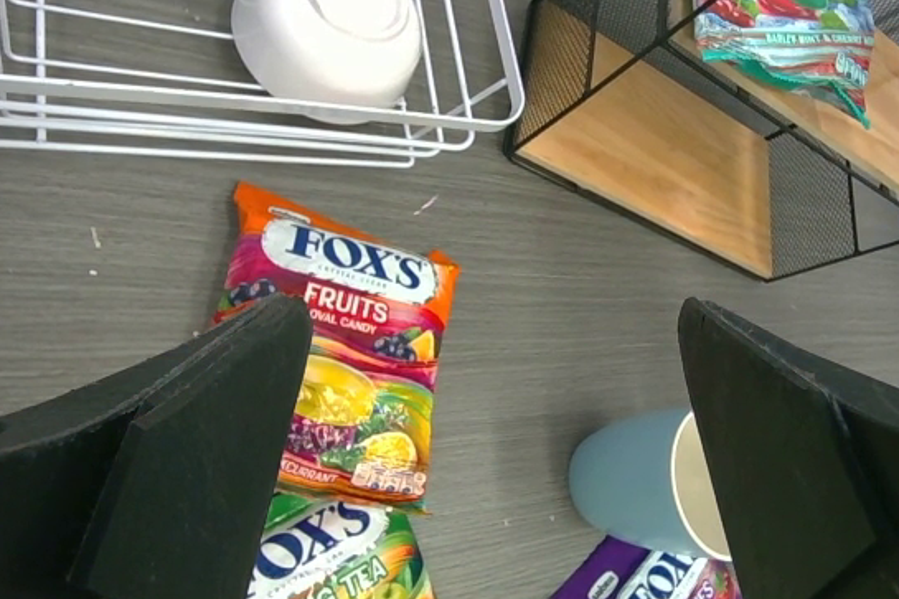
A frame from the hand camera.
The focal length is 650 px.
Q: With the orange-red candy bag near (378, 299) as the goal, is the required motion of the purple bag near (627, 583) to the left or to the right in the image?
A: Left.
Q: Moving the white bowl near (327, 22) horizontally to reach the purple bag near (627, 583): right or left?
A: Right.
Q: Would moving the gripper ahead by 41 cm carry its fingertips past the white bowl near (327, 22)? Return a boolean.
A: True
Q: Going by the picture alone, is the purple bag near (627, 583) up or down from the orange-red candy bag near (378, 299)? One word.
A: Down.
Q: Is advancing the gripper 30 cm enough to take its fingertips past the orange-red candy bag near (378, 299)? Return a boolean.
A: True
